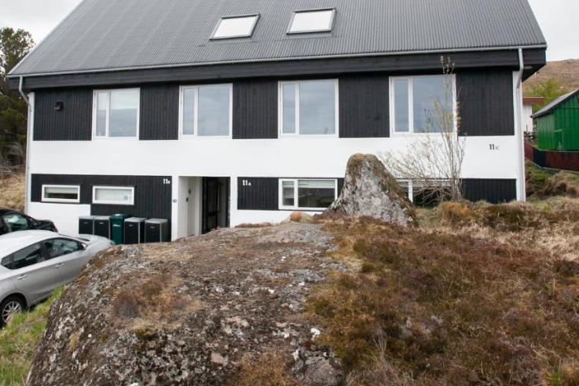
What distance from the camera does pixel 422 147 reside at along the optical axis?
11.2 m

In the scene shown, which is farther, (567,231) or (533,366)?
(567,231)

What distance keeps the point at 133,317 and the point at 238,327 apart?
86 cm

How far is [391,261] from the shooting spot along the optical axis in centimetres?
501

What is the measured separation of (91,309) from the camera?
13.4 ft

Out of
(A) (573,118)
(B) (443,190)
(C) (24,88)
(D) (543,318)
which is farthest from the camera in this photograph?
(A) (573,118)

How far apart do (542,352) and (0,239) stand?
9.18 metres

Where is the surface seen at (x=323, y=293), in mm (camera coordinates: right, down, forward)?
(287, 869, 4307)

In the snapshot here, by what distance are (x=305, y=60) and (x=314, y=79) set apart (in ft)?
2.11

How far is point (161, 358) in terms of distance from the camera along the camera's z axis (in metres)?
3.44

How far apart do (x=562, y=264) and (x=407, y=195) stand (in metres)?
6.44

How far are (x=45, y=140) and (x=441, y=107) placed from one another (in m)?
11.7

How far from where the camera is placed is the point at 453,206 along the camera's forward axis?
796 centimetres

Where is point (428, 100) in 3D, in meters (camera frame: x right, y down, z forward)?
(3.41, -2.34, 11.49)

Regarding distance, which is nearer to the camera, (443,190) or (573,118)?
(443,190)

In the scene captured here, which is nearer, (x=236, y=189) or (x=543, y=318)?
(x=543, y=318)

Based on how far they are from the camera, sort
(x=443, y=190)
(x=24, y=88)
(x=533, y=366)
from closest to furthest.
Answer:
(x=533, y=366) → (x=443, y=190) → (x=24, y=88)

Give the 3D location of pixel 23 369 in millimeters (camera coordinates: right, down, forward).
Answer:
(-2874, 1871, 5047)

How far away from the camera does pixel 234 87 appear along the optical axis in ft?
41.0

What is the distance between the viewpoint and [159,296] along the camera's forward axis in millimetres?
4038

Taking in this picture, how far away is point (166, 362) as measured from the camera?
11.3ft

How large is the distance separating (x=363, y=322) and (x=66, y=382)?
2341mm

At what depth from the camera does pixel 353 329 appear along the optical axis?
3.83 metres
